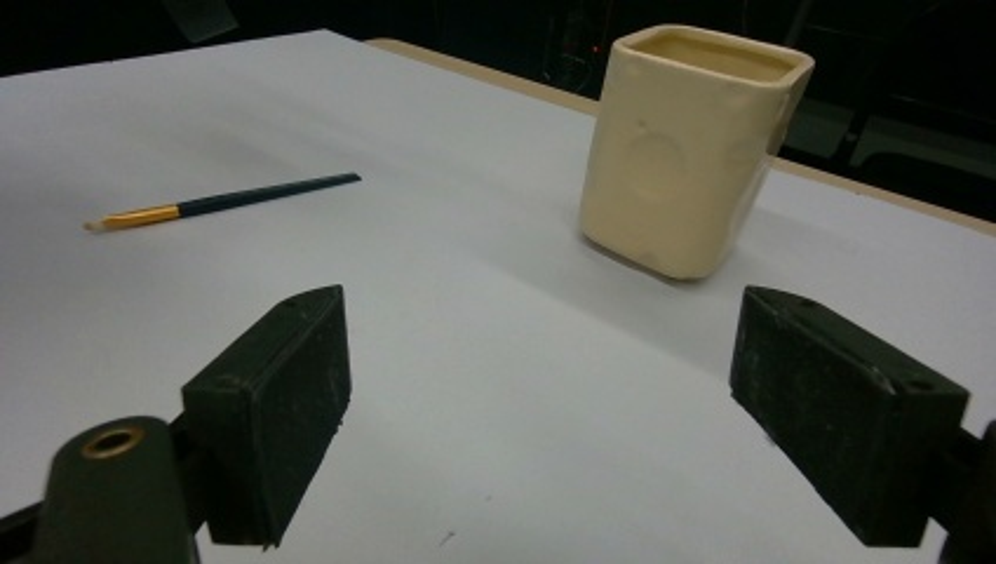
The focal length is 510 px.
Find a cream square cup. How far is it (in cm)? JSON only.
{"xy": [687, 151], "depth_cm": 23.2}
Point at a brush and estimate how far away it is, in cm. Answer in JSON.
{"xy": [236, 200], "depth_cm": 30.1}
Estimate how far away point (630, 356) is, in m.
0.233
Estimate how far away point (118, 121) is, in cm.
37.9
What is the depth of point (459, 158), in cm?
37.8
